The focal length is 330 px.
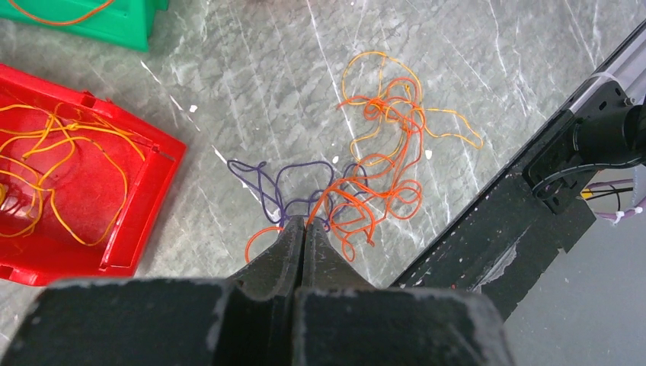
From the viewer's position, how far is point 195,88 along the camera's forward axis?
304 mm

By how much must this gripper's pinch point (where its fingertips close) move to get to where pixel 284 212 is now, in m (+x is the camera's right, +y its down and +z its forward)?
(-0.030, 0.008, 0.164)

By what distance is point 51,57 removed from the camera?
10.87 inches

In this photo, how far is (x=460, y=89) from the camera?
14.84 inches

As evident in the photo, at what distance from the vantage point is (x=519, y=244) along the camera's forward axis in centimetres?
37.4

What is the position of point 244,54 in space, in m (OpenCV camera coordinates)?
(-0.076, -0.126, 0.318)

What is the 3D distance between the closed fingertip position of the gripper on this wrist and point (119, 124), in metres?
0.162

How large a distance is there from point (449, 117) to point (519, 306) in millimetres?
226

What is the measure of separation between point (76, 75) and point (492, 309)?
0.353 metres

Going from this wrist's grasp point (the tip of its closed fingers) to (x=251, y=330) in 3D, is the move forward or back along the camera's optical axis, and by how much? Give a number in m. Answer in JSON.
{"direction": "back", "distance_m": 0.103}

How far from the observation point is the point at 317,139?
329 mm

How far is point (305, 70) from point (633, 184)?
1.485 feet

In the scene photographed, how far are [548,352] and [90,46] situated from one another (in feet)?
1.850

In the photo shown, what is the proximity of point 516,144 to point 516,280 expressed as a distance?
0.159 meters

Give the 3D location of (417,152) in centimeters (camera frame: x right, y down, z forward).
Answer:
(10.3, -3.5, 35.6)

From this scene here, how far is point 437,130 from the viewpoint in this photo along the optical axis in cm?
36.5

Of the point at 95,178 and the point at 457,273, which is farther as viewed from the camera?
the point at 457,273

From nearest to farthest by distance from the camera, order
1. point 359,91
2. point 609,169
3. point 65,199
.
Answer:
point 65,199, point 359,91, point 609,169

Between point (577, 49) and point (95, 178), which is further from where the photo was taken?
point (577, 49)

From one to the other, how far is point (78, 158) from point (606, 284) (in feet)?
1.929

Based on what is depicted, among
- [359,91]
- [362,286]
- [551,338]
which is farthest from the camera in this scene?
[551,338]

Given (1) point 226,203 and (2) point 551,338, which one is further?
(2) point 551,338

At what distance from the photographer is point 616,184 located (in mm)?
422

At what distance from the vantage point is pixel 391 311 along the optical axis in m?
0.032

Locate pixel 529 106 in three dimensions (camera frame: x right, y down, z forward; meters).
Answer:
(0.254, -0.097, 0.401)

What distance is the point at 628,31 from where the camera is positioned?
0.457 metres

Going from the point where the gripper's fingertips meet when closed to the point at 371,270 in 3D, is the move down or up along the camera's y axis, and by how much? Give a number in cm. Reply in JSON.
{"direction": "down", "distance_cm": 6.8}
